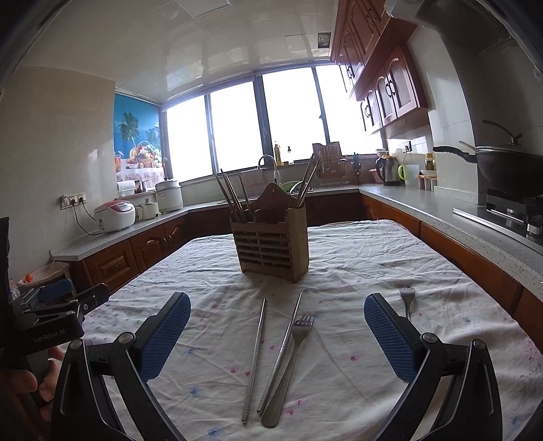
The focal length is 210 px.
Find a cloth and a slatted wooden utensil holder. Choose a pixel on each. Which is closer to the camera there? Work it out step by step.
Cloth: at (343, 389), depth ≈ 15.1 cm
Slatted wooden utensil holder: at (272, 244), depth ≈ 39.3 cm
Depths: 15.1 < 39.3
Answer: cloth
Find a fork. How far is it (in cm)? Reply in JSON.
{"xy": [302, 325], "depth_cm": 24.6}
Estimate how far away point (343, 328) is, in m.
0.241
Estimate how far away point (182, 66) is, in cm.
145.2
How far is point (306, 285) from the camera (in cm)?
36.8
